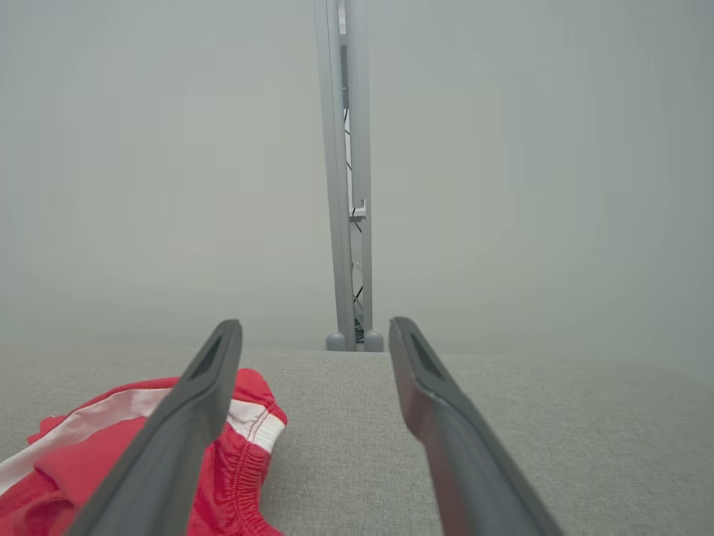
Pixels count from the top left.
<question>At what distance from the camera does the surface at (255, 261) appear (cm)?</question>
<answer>70.3</answer>
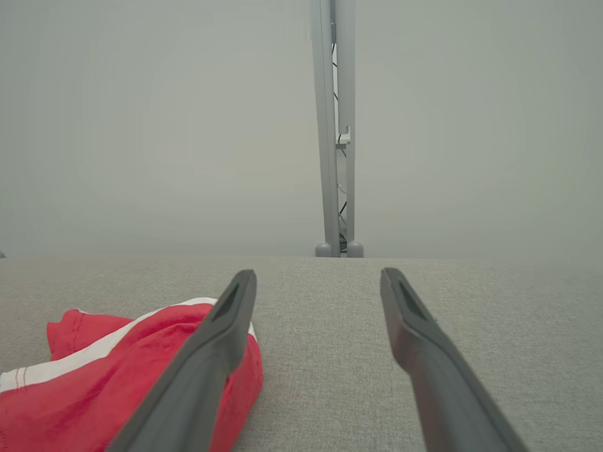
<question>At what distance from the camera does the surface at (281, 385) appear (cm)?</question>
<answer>24.5</answer>
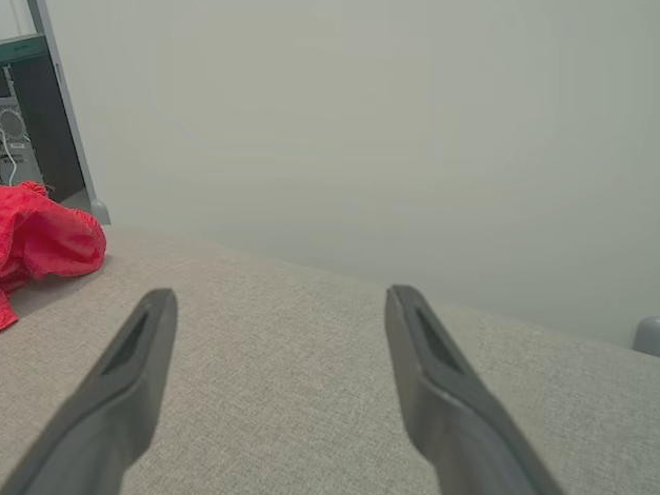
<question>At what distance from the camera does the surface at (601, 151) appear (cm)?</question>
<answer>57.6</answer>
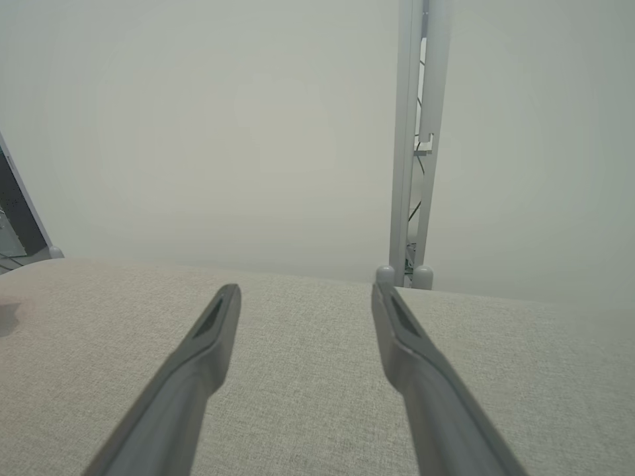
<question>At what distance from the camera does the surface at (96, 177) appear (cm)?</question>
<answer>78.8</answer>
